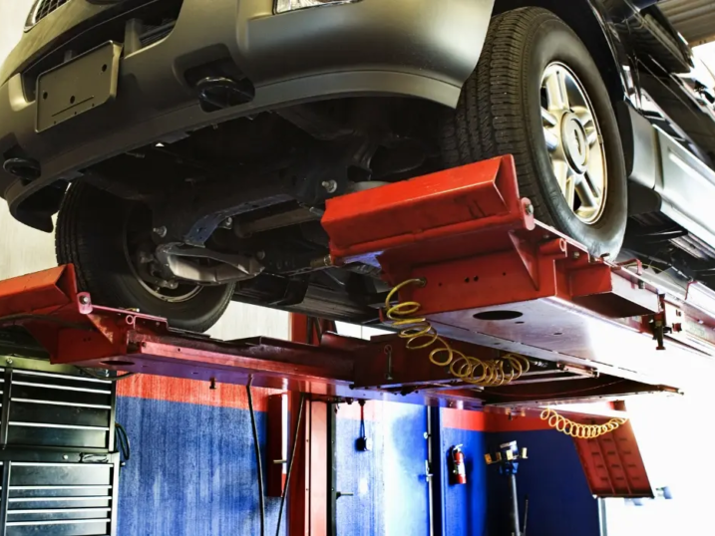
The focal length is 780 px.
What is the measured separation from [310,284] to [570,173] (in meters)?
1.52

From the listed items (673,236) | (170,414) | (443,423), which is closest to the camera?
(673,236)

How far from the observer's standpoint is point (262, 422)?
5.05m

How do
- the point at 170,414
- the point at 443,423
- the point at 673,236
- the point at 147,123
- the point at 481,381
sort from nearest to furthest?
the point at 147,123 < the point at 481,381 < the point at 673,236 < the point at 170,414 < the point at 443,423

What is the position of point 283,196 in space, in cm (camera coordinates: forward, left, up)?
(225, 21, 21)

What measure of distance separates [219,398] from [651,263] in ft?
8.59

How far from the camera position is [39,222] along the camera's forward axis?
2.58 metres

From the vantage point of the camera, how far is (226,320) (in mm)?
4911

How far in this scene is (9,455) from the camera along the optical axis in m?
3.13

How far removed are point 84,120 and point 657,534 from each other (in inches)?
272

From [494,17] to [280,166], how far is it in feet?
2.38

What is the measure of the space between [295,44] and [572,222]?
32.8 inches

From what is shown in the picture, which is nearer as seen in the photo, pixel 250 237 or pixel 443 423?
pixel 250 237

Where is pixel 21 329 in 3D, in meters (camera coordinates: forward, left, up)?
(3.18, 1.37, -0.25)

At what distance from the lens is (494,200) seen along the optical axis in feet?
5.08

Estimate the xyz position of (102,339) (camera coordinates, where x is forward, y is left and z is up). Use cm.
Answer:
(241, 79, -22)

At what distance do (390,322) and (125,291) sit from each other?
1.05 metres

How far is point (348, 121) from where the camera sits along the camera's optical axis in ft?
6.80

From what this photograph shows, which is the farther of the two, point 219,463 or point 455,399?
point 219,463

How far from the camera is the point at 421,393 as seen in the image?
3250mm

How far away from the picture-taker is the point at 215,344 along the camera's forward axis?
2.64 metres

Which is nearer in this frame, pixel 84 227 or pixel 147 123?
pixel 147 123

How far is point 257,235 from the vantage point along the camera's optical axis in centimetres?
291
